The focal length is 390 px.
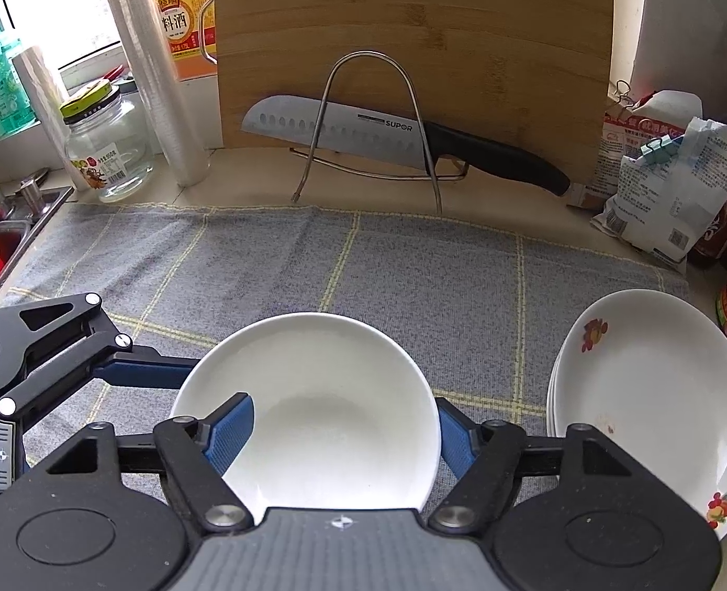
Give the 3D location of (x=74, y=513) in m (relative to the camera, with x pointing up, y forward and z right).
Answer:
(-0.036, 0.043, -0.047)

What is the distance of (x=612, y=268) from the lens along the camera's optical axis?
11.63 inches

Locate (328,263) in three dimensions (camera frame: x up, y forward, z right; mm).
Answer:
(26, 320, -28)

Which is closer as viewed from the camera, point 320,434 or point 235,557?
point 235,557

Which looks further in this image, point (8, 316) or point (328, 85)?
point (328, 85)

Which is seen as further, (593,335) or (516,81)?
(516,81)

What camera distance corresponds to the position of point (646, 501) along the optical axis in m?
0.050

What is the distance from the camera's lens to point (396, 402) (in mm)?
142

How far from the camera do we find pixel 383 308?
0.287 meters

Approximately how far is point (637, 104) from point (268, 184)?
39.7 cm

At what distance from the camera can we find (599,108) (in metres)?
0.255

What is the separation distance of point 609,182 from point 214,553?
0.404 m

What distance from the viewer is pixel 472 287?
294 millimetres

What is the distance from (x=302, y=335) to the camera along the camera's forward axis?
0.156 metres

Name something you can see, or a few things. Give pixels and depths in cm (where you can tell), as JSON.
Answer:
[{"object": "clear glass jar", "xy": [104, 147]}, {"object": "top bowl", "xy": [313, 399], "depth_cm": 15.6}, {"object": "grey checked towel", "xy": [355, 268], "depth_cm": 31.4}]

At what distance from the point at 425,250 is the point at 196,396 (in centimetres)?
22.7

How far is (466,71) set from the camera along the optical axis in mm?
271

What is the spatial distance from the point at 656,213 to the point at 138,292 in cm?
47.8
